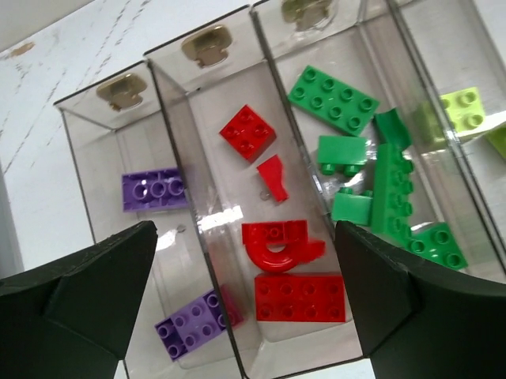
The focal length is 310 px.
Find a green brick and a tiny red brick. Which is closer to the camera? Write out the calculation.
Green brick: at (392, 208), depth ≈ 19.6 cm
Tiny red brick: at (248, 133), depth ≈ 23.6 cm
Comparison: 19.6 < 23.6
Closer to the camera: green brick
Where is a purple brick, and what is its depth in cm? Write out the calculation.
Pixel: (155, 189)
Endpoints: (151, 171), (156, 210)
Apparent size = sqrt((156 - 151)^2 + (210 - 171)^2) = 39 px
Real size ≈ 3.2 cm
Distance from the camera = focal length * real size / apparent size = 310 * 3.2 / 39 = 25.4 cm
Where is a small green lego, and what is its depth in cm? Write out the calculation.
Pixel: (324, 96)
Endpoints: (295, 82), (368, 120)
Apparent size = sqrt((368 - 295)^2 + (120 - 82)^2) = 82 px
Real size ≈ 6.3 cm
Distance from the camera = focal length * real size / apparent size = 310 * 6.3 / 82 = 23.8 cm
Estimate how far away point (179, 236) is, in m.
0.264
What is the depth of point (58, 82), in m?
0.308
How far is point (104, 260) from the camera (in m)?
0.103
